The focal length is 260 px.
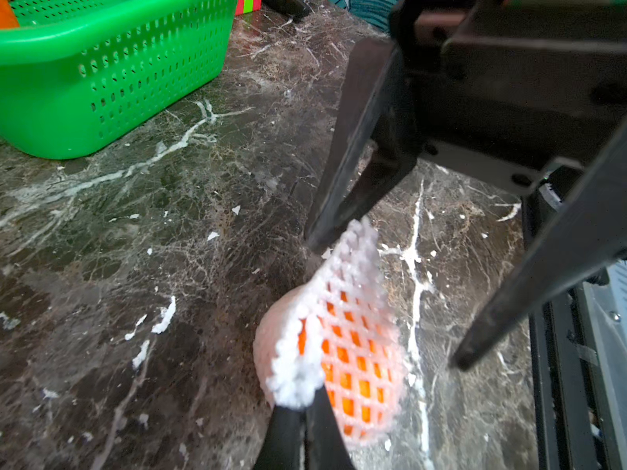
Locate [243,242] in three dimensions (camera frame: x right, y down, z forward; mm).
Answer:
(-52, 5, 193)

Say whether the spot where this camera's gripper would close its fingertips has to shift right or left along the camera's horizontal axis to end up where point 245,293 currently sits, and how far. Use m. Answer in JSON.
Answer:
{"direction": "left", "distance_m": 0.042}

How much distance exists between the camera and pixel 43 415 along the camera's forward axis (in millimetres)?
120

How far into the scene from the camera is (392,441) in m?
0.16

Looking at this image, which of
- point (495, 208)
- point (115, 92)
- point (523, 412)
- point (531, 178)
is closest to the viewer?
point (531, 178)

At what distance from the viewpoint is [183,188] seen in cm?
20.1

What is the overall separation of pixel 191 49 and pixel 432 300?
0.891ft

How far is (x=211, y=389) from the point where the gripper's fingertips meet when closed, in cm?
7.7

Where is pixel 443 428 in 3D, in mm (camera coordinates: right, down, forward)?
(80, 112, 171)

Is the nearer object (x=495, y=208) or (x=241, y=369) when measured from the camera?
(x=241, y=369)

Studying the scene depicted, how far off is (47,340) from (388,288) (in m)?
0.21

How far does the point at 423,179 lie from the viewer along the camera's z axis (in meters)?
0.29

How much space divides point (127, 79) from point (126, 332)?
153 mm

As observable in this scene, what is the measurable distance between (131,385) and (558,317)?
0.33 metres

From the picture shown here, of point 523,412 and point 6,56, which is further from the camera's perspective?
point 523,412

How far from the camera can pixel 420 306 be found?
0.21 m

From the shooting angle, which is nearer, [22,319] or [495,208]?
[22,319]

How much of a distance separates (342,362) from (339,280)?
0.092 ft

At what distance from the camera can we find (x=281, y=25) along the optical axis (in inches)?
15.00

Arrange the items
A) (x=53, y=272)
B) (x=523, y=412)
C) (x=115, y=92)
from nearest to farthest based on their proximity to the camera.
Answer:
1. (x=53, y=272)
2. (x=115, y=92)
3. (x=523, y=412)

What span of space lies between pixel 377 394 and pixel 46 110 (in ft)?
0.73

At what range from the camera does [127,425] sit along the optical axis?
0.13 meters

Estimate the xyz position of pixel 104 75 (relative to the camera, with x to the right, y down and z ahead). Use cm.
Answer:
(-12.8, -9.2, 15.3)

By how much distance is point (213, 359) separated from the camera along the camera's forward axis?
0.498ft

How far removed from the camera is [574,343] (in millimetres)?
234

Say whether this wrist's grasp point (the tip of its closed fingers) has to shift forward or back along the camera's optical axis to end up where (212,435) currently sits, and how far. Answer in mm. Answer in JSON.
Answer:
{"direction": "forward", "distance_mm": 39}

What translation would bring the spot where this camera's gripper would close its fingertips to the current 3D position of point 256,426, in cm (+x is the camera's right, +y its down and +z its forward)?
(-2.7, 4.8, 4.6)
